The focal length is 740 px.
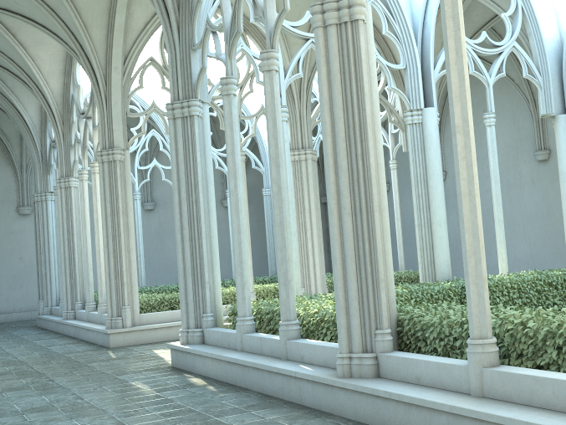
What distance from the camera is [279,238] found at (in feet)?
29.0

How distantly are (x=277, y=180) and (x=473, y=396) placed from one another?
12.8 ft

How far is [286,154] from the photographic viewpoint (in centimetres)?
1229

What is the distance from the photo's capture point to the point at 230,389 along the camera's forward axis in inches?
358

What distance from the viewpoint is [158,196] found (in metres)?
29.2

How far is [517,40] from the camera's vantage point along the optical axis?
2080 cm

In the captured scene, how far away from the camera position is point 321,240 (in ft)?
58.3

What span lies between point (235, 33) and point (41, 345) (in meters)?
9.91

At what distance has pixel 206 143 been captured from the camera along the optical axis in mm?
11608

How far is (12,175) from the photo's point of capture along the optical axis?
88.0ft

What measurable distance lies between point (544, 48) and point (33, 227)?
752 inches

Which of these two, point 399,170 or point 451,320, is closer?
point 451,320

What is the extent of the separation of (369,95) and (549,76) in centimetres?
916

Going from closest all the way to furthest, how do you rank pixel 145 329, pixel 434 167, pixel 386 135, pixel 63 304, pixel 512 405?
1. pixel 512 405
2. pixel 434 167
3. pixel 145 329
4. pixel 63 304
5. pixel 386 135

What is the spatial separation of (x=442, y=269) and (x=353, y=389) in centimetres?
686

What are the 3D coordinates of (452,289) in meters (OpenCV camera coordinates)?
(2.83, 1.27, 12.33)

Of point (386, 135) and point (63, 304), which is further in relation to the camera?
point (386, 135)

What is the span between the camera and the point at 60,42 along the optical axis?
638 inches

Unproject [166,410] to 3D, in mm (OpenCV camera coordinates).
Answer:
(-1263, 2150, 8085)

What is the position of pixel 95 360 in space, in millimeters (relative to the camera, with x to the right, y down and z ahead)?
(-3275, 2596, 13018)

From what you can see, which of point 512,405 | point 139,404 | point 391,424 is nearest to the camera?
point 512,405

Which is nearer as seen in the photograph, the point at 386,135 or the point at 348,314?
the point at 348,314

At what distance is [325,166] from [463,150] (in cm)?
174
